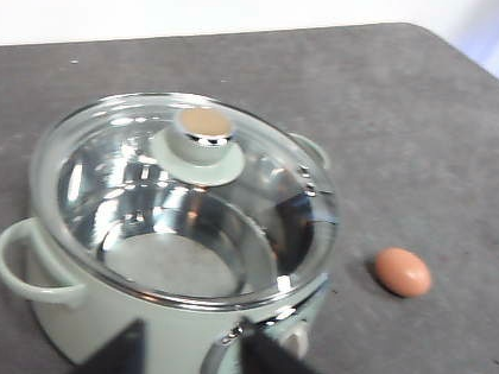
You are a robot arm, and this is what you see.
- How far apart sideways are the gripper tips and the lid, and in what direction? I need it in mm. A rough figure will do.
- 4 mm to the right
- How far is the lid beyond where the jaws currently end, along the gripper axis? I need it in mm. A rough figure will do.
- 380 mm
